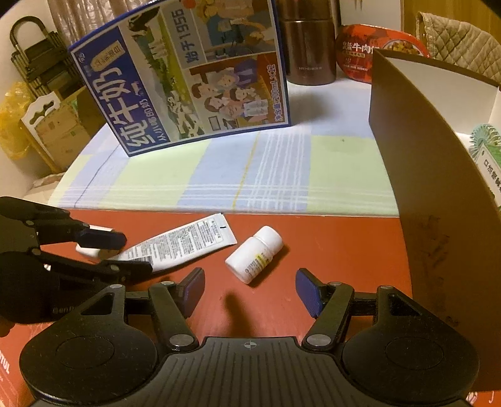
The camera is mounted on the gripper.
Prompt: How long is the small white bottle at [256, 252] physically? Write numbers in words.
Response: forty-nine millimetres

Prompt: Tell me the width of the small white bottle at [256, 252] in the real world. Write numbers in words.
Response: twenty-six millimetres

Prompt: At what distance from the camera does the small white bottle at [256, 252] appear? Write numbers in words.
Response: one hundred eighty-five millimetres

